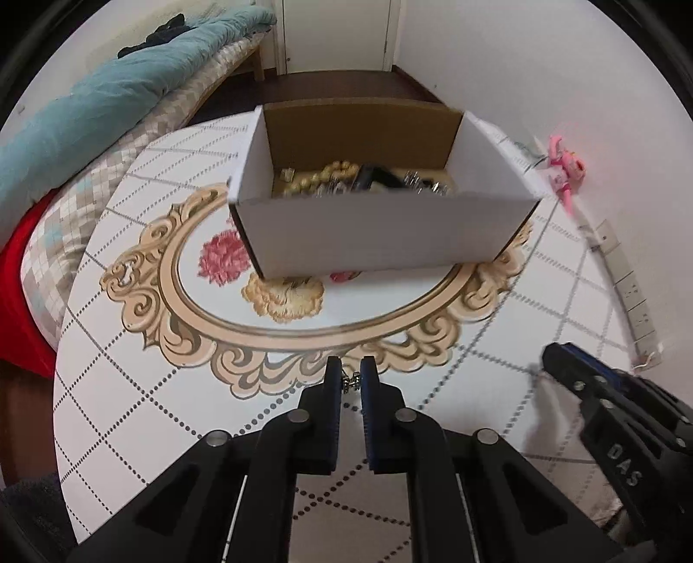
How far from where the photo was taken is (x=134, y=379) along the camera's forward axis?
130 millimetres

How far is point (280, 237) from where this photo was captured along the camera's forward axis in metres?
0.14

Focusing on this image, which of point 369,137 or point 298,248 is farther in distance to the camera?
point 369,137

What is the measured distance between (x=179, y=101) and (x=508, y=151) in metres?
0.65

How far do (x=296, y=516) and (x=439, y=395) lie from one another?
4.27 inches

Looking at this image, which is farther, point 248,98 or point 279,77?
point 279,77

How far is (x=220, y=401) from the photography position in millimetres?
132

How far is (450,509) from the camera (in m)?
0.04

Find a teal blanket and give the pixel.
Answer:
[86, 112]

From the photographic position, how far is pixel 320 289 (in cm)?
16.9

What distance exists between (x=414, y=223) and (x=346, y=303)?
6.4 centimetres

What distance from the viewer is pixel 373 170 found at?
0.18 metres

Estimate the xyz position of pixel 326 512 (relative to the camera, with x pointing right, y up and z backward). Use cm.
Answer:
(-1.2, -11.7, -10.7)

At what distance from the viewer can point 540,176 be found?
10.28 inches

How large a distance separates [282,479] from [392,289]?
0.451 ft

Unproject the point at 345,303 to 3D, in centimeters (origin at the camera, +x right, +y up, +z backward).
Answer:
(-0.2, -0.6, -16.5)

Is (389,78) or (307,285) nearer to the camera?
(307,285)

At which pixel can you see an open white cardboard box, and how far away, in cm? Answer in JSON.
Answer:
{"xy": [373, 234], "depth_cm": 14.2}

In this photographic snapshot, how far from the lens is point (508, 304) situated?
0.17 meters
